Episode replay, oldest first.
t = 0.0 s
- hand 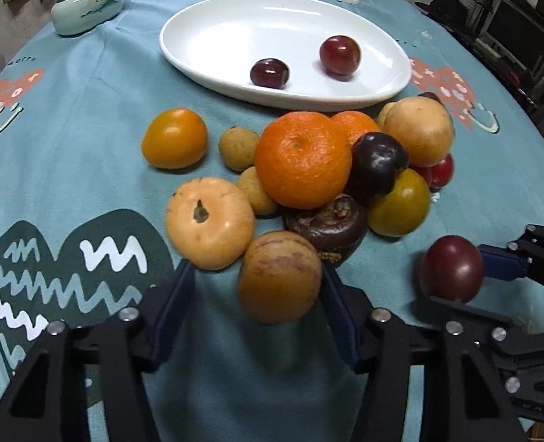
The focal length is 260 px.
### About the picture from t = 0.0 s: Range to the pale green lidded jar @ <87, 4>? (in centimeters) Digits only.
21.6

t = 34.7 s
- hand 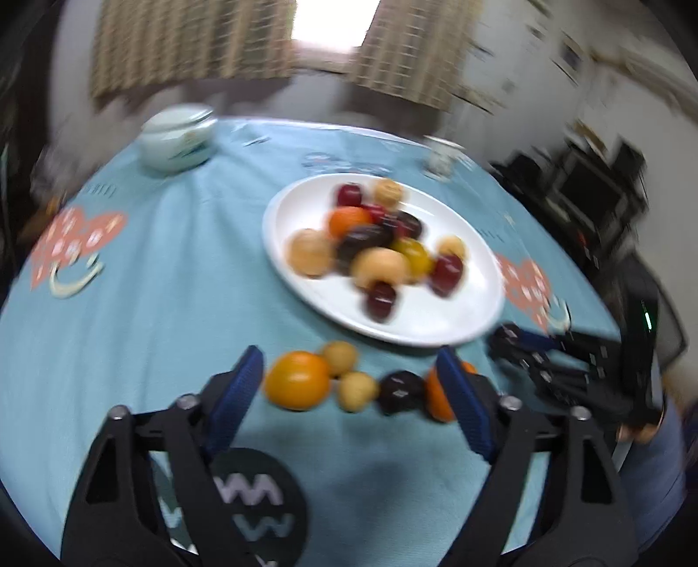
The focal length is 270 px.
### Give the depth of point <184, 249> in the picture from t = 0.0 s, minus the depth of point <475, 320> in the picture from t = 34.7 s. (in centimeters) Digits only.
-10.4

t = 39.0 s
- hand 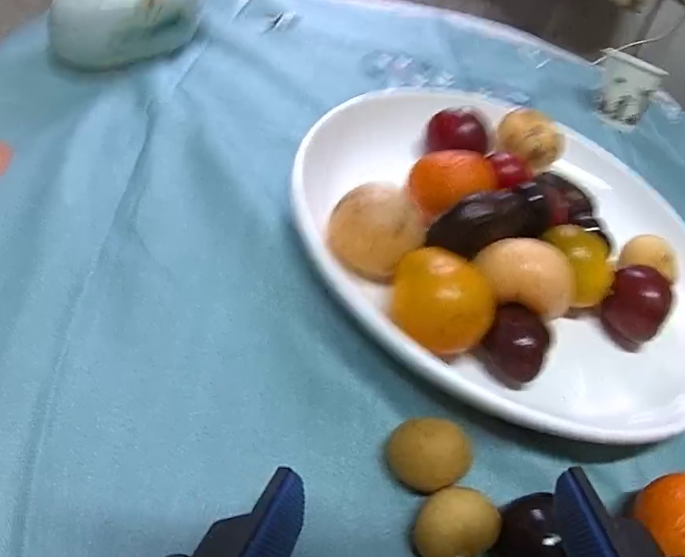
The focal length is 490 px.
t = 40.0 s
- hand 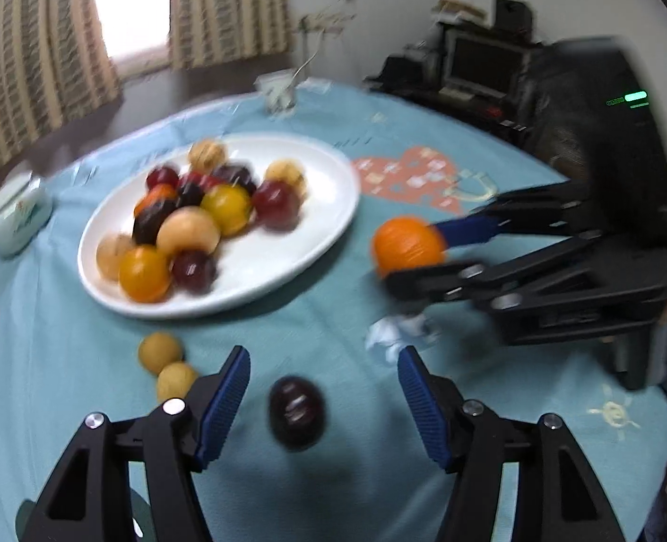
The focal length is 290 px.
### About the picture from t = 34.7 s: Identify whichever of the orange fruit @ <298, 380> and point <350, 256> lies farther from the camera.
point <350, 256>

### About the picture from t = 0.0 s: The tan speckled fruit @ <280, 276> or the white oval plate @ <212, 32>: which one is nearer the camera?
tan speckled fruit

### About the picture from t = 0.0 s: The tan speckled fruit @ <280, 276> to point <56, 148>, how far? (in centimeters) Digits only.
19.6

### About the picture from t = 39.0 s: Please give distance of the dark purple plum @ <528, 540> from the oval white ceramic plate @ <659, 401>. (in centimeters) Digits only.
11.2

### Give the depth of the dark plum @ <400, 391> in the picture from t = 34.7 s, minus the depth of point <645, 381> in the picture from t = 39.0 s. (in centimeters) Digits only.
-3.9

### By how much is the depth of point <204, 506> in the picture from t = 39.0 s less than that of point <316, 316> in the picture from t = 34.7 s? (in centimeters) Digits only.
7.4

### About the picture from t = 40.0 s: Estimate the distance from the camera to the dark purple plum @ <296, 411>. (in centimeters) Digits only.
11.2

